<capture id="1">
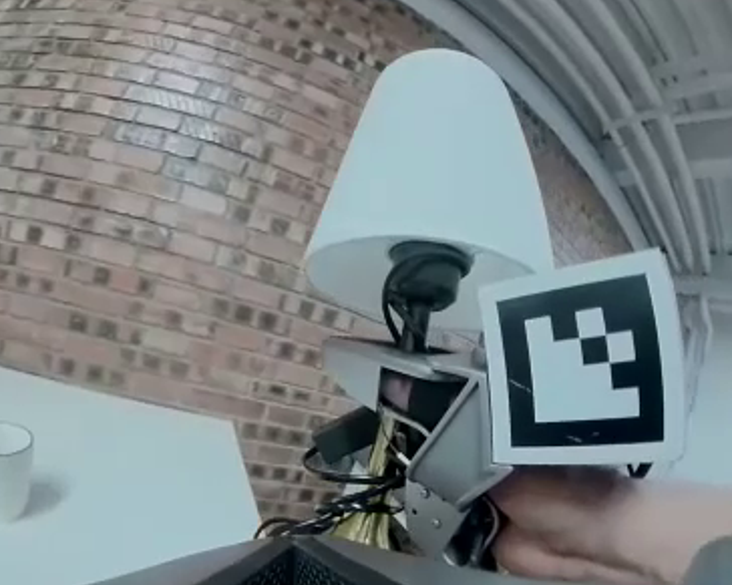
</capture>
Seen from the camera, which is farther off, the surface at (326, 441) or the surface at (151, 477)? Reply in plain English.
The surface at (151, 477).
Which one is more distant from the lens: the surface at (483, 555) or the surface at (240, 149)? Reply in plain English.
That's the surface at (240, 149).
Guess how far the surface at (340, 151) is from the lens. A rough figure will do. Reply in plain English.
Approximately 885 mm.
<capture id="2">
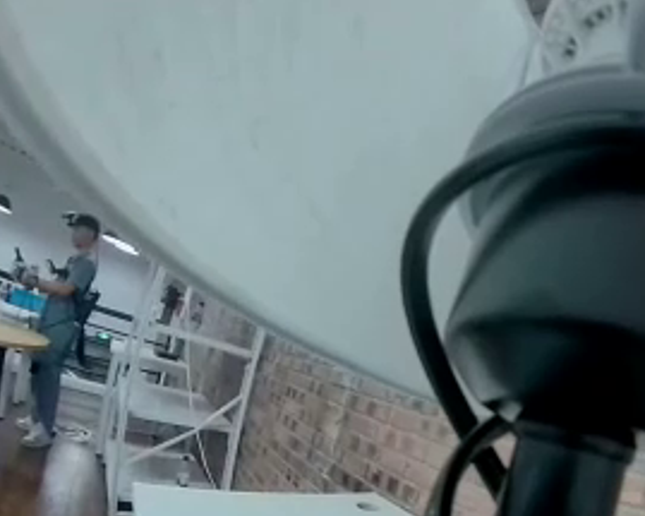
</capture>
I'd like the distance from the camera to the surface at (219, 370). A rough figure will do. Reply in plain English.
It's roughly 2622 mm from the lens.
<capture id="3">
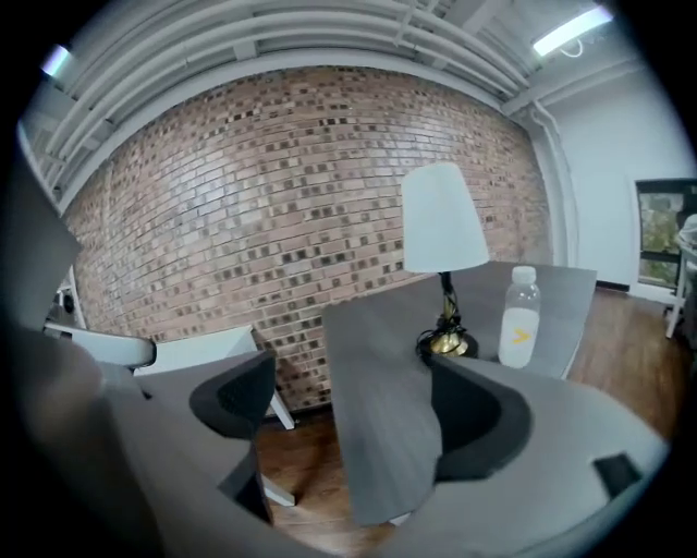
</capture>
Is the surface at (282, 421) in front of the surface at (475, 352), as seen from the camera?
no
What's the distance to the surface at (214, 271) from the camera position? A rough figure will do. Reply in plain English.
It's 711 mm away.
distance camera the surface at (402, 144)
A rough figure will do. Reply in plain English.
Somewhere near 833 mm.
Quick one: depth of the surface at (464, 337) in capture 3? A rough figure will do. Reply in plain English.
Approximately 321 mm.
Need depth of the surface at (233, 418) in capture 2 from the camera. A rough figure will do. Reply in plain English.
1954 mm or so.
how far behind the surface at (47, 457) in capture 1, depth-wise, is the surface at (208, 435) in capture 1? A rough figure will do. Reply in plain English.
The surface at (208, 435) in capture 1 is 322 mm farther back.
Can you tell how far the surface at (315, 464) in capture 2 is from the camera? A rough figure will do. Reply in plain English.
Around 1216 mm.
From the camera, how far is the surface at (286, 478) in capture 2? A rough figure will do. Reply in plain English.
That's 1364 mm.
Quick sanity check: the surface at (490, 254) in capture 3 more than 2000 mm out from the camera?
no
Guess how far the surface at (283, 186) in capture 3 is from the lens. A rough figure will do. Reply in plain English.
I'd estimate 738 mm.
